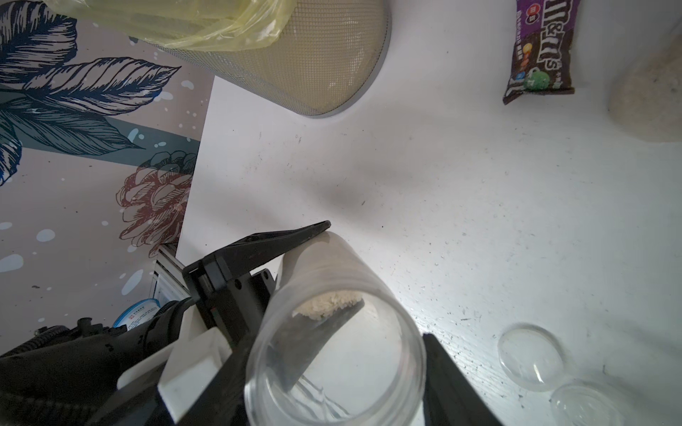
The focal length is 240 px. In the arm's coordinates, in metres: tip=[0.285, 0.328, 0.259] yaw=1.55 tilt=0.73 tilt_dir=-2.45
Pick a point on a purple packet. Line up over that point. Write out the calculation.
Purple packet: pixel (545, 18)
Going straight down, the gripper lands at: (436, 265)
Error right in the image ≈ 0.112 m
Error up in the image ≈ 0.244 m
Image right, in the arm's axes = (cos(yaw), sin(yaw)) = (cos(1.55), sin(1.55)) = (0.021, 1.000)
Image up, in the arm's axes = (-sin(yaw), cos(yaw)) = (-1.000, 0.021)
Move = error right × image right + error up × image up = 0.112 × (0.021, 1.000) + 0.244 × (-1.000, 0.021) = (-0.242, 0.117) m
Goal = tip + move = (0.285, 0.328) + (-0.242, 0.117) = (0.043, 0.445) m
Length of the move = √((-0.242)² + 0.117²) = 0.269 m
Lined up before moving (within 0.02 m)? 0.269 ≥ 0.02, so no
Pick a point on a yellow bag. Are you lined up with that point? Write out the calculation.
Yellow bag: pixel (209, 25)
Going straight down, the gripper lands at: (436, 265)
Error right in the image ≈ -0.121 m
Error up in the image ≈ 0.183 m
Image right, in the arm's axes = (cos(yaw), sin(yaw)) = (cos(1.55), sin(1.55)) = (0.021, 1.000)
Image up, in the arm's axes = (-sin(yaw), cos(yaw)) = (-1.000, 0.021)
Move = error right × image right + error up × image up = -0.121 × (0.021, 1.000) + 0.183 × (-1.000, 0.021) = (-0.186, -0.117) m
Goal = tip + move = (0.285, 0.328) + (-0.186, -0.117) = (0.099, 0.211) m
Length of the move = √((-0.186)² + (-0.117)²) = 0.220 m
Lined up (within 0.02 m)? 0.220 ≥ 0.02, so no
